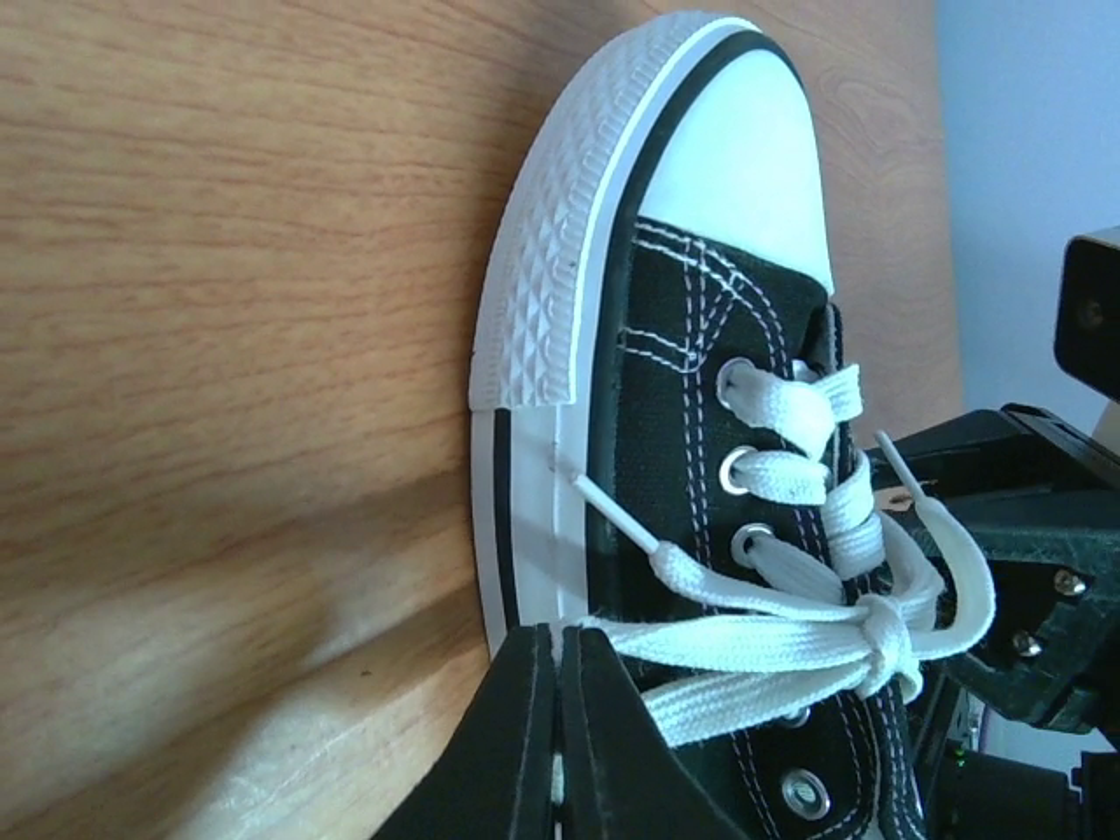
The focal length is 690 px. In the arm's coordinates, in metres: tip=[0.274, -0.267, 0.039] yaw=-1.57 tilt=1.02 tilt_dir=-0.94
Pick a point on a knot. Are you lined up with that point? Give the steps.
Knot: at (884, 627)
Going straight down, the gripper lands at: (419, 642)
Error right in the picture ≈ 0.048 m
Error up in the picture ≈ 0.002 m
Picture right, in the arm's axes = (cos(yaw), sin(yaw)) = (cos(-1.57), sin(-1.57)) = (0.001, -1.000)
Picture up, in the arm's axes = (-sin(yaw), cos(yaw)) = (1.000, 0.001)
Move = error right * picture right + error up * picture up = 0.048 * (0.001, -1.000) + 0.002 * (1.000, 0.001) = (0.002, -0.048) m
Target = tip + move = (0.274, -0.267) + (0.002, -0.048) = (0.276, -0.315) m
Distance to move = sqrt(0.002^2 + (-0.048)^2) = 0.048 m
Lined up (within 0.02 m)? 0.048 >= 0.02, so no
